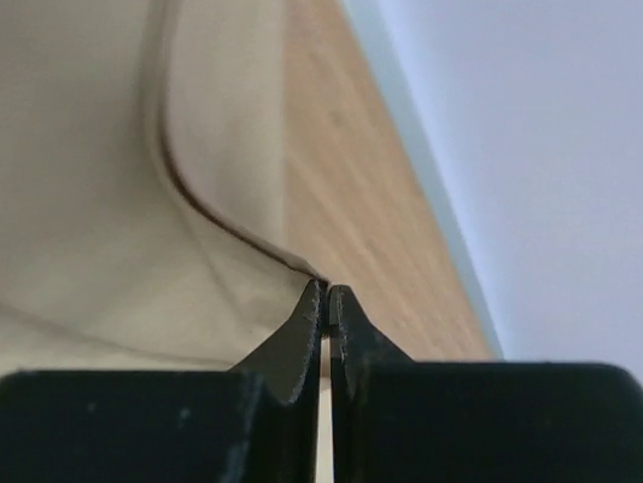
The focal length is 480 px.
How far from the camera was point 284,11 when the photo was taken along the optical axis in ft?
0.581

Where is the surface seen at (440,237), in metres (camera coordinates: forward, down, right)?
(0.337, -0.003, 0.086)

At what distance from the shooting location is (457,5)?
0.676 feet

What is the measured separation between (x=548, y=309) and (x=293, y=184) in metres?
0.320

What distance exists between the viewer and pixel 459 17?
211 mm

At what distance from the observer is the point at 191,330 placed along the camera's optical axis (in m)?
0.185

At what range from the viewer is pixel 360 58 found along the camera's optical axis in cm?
21.7

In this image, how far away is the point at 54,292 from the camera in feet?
0.465

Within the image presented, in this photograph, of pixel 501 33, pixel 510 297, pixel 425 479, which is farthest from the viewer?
pixel 510 297

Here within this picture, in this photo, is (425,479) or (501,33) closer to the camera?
(425,479)

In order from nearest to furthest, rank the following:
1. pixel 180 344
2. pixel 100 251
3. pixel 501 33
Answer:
1. pixel 100 251
2. pixel 180 344
3. pixel 501 33

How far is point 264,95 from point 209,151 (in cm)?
3.2

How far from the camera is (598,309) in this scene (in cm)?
37.0

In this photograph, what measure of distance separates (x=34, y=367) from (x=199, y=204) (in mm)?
72

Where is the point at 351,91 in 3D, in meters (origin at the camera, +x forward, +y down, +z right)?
(0.219, -0.070, 0.014)

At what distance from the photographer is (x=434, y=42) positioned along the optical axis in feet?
0.759

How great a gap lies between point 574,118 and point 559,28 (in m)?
0.051

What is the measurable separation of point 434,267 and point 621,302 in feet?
0.472

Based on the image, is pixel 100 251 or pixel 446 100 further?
pixel 446 100

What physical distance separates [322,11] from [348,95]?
1.55 inches

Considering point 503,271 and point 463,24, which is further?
point 503,271

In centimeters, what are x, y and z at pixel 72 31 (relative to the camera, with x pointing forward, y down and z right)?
(12.7, -5.6, -6.6)

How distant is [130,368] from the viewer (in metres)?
0.175
